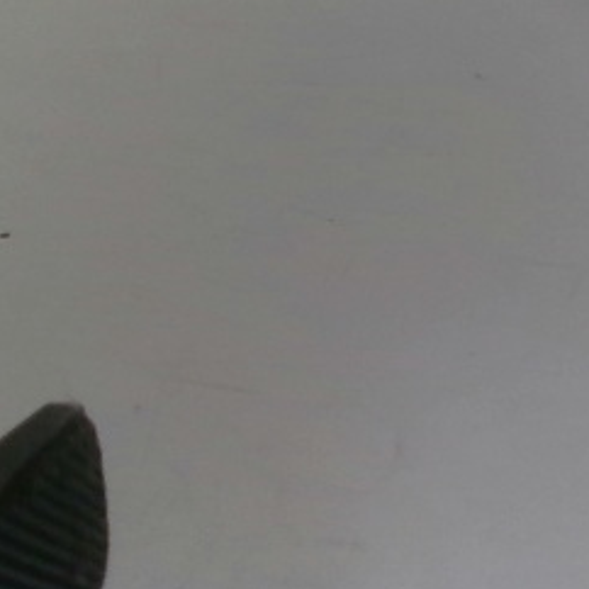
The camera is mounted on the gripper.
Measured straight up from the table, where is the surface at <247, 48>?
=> 0.000 meters.
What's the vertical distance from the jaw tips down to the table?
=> 0.139 meters.
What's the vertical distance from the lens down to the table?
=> 0.236 meters.
